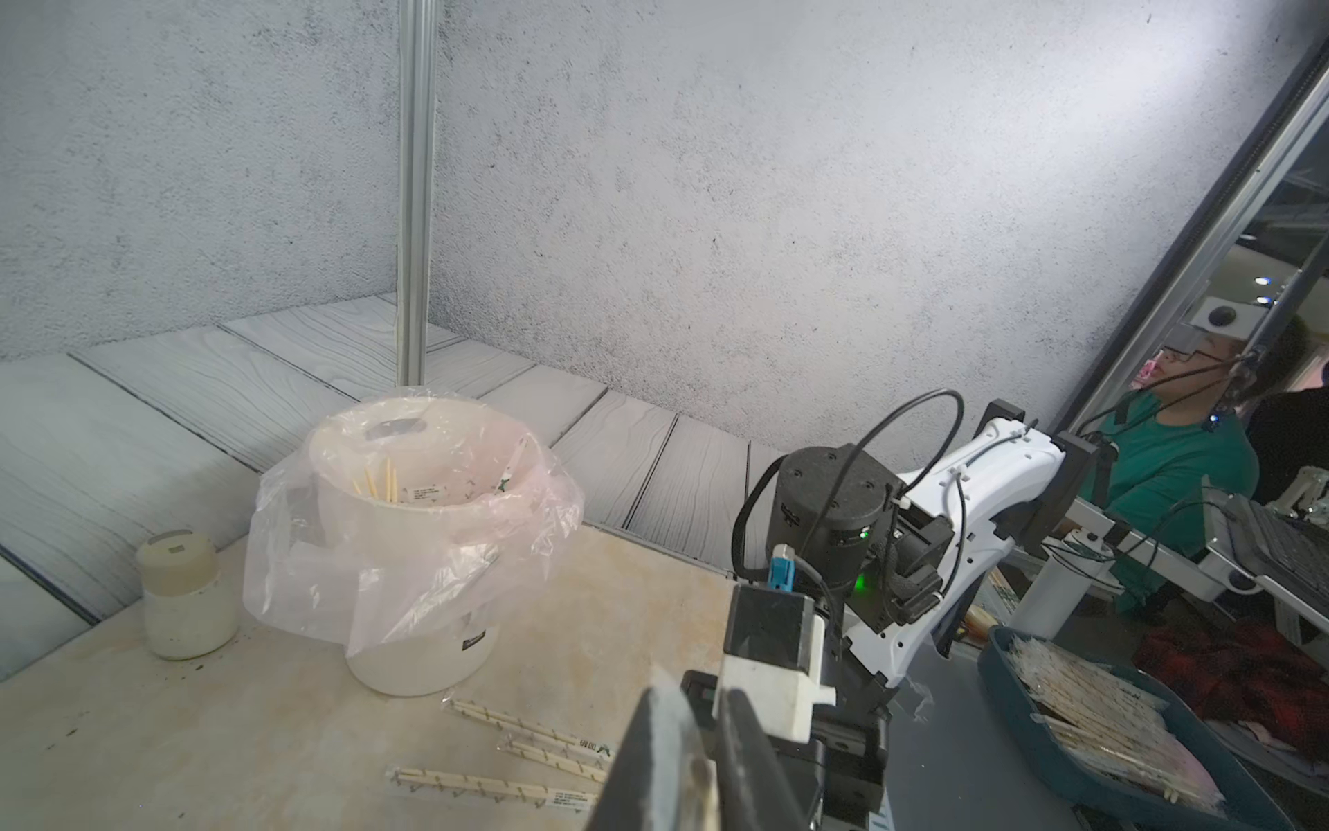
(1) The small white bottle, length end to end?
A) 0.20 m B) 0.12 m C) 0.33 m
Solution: B) 0.12 m
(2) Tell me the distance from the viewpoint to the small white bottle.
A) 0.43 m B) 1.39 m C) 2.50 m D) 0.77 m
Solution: A) 0.43 m
